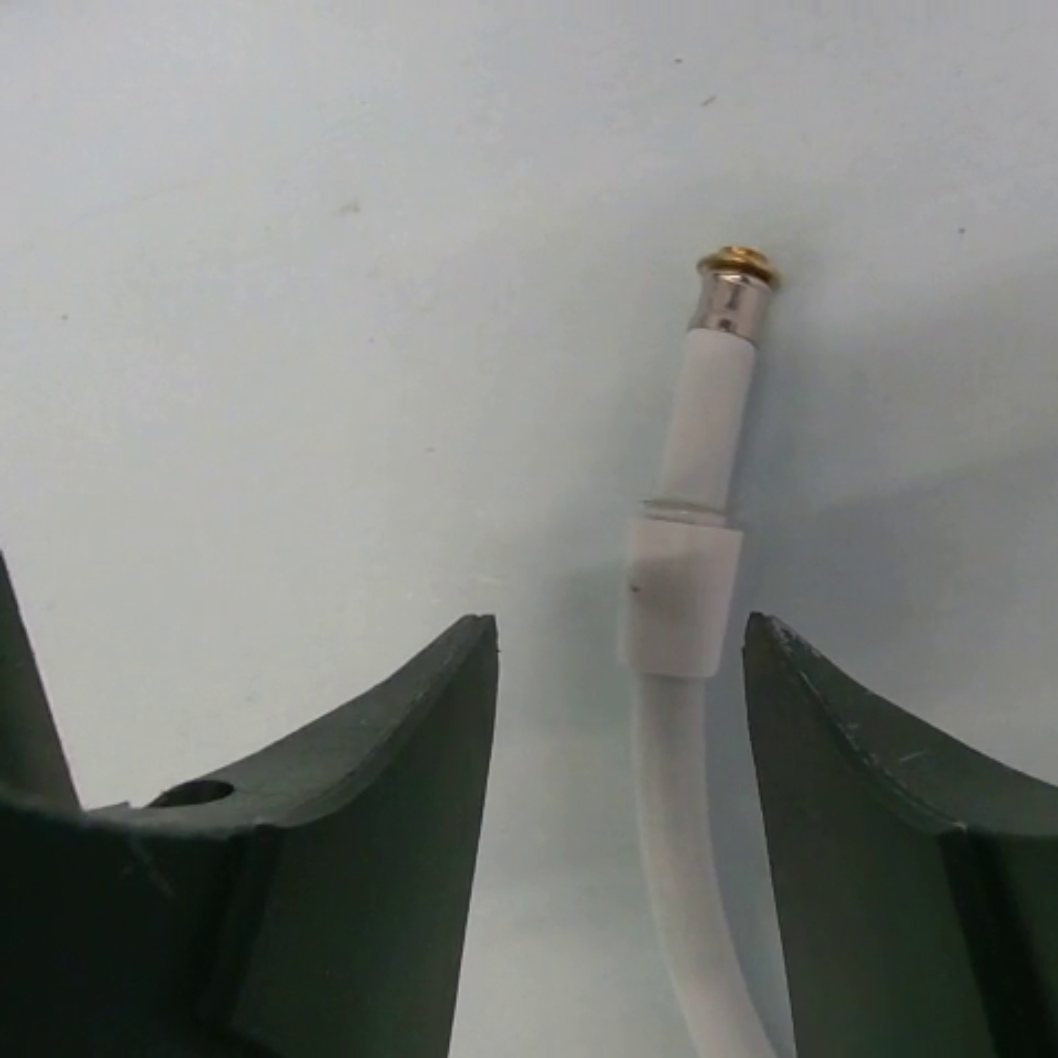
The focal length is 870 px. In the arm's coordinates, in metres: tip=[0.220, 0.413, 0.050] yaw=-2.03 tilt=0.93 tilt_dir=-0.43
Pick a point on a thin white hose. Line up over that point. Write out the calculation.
Thin white hose: pixel (668, 728)
Where the gripper would land: (625, 624)
Error right in the image ≈ 0.008 m
Error up in the image ≈ -0.022 m
Image right, in the arm's axes = (cos(yaw), sin(yaw)) = (cos(-2.03), sin(-2.03)) = (-0.443, -0.896)
Image up, in the arm's axes = (-sin(yaw), cos(yaw)) = (0.896, -0.443)
Move = error right × image right + error up × image up = 0.008 × (-0.443, -0.896) + (-0.022) × (0.896, -0.443) = (-0.023, 0.003) m
New position = tip + move = (0.220, 0.413) + (-0.023, 0.003) = (0.197, 0.416) m
Length of the move = √((-0.023)² + 0.003²) = 0.023 m
Already lined up (within 0.02 m)? 0.023 ≥ 0.02, so no
